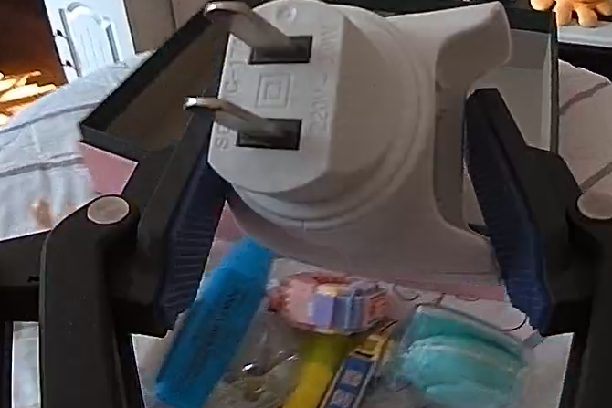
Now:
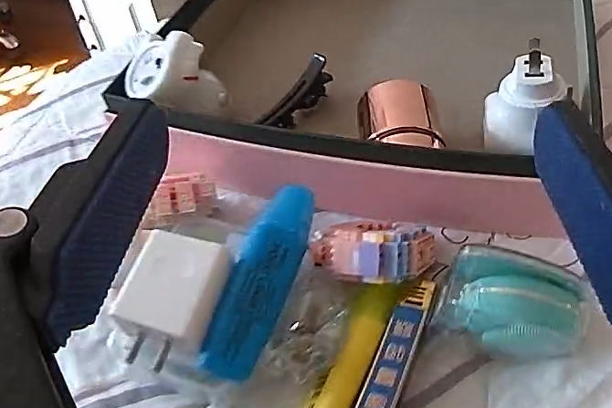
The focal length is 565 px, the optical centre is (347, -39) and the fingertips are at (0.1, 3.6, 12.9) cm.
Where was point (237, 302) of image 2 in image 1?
[195, 338]
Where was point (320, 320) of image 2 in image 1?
[271, 362]
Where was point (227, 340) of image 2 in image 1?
[183, 373]
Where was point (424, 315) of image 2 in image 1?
[372, 366]
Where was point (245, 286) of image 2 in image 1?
[203, 324]
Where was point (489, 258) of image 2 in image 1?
[438, 318]
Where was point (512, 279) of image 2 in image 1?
[459, 339]
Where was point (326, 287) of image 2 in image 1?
[280, 332]
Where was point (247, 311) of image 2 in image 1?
[204, 348]
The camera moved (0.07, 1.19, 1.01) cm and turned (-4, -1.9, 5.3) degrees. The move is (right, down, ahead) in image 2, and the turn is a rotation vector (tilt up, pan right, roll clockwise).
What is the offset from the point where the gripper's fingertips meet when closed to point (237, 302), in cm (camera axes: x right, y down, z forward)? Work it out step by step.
Same point in image 1: (195, 338)
Lens distortion: too large to triangulate
Estimated depth ≈ 19.6 cm
Right of the camera ≈ -4.5 cm
Down from the camera ≈ 13.9 cm
From the fingertips = (right, down, depth) - fingertips = (-4.5, 13.9, 19.6) - (0.1, 3.6, 12.9) = (-4.6, 10.3, 6.7) cm
Between the fingers? no
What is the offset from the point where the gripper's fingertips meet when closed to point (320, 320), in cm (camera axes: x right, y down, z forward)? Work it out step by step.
Same point in image 1: (271, 362)
Lens distortion: too large to triangulate
Estimated depth ≈ 20.6 cm
Right of the camera ≈ -1.2 cm
Down from the camera ≈ 15.4 cm
From the fingertips = (right, down, depth) - fingertips = (-1.2, 15.4, 20.6) - (0.1, 3.6, 12.9) = (-1.3, 11.8, 7.7) cm
Between the fingers? no
